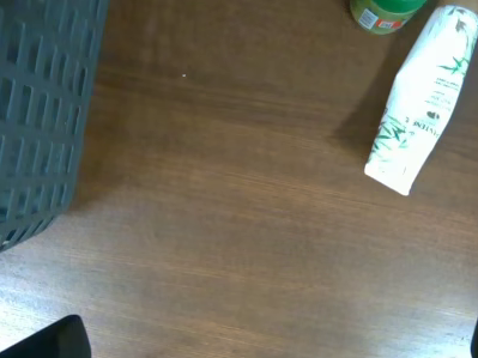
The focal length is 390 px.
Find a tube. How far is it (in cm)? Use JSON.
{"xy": [435, 66], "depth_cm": 38.4}
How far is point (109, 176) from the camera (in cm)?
41.1
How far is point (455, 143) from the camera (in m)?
0.425
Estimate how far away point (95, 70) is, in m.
0.403
